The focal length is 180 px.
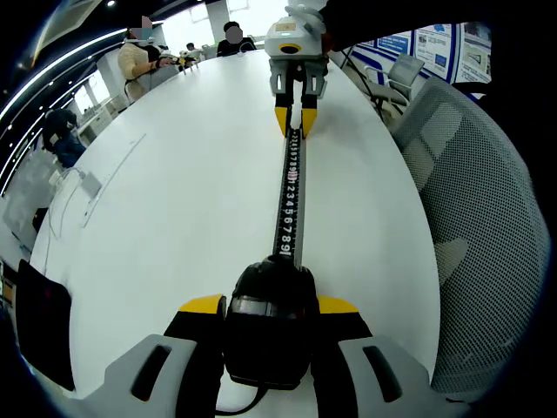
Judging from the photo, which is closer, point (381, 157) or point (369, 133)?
point (381, 157)

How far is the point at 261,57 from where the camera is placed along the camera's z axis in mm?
824

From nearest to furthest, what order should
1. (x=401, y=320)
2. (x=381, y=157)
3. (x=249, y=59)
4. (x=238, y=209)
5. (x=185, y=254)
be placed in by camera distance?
(x=401, y=320)
(x=185, y=254)
(x=238, y=209)
(x=381, y=157)
(x=249, y=59)

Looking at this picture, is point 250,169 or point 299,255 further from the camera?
point 250,169

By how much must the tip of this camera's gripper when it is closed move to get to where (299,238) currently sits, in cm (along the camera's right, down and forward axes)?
(2.2, -3.3, 6.8)

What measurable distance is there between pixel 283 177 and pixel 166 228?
0.164m

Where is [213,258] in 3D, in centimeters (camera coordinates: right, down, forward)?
(-6.4, 4.8, 18.2)

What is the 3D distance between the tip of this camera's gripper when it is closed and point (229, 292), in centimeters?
6.8

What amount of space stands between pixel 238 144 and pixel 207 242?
0.561ft

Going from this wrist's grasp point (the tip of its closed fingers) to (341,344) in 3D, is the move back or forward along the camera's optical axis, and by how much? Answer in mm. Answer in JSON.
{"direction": "back", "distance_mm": 58}

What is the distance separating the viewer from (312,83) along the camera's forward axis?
0.218 m

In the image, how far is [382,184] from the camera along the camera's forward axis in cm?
21.3

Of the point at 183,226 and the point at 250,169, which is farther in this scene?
the point at 250,169

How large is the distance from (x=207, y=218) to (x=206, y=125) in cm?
24.0

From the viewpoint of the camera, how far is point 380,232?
178 millimetres

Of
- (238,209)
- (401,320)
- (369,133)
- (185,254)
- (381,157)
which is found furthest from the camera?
(369,133)

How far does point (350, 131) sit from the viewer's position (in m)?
0.280

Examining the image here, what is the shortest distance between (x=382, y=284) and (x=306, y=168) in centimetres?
16.9

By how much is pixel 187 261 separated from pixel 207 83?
72.5cm

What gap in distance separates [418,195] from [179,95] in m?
0.796

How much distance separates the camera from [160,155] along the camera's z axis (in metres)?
0.305

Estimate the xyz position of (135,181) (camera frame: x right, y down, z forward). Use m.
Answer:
(-0.262, -0.059, 0.273)

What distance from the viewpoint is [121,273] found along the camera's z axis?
0.567 feet

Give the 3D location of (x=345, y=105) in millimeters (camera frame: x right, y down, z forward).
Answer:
(160, -239, 341)

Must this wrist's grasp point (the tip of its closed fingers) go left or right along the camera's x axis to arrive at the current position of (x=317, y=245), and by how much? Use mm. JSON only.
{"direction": "right", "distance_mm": 39}

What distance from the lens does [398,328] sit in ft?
0.400

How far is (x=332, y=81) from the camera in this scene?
1.483 feet
